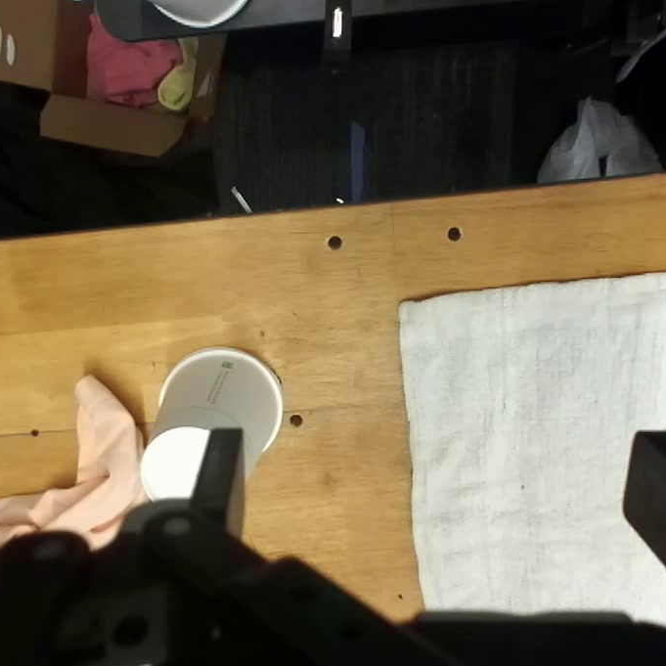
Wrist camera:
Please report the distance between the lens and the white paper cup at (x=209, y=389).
46.8 cm

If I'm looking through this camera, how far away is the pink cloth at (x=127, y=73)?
127.2 cm

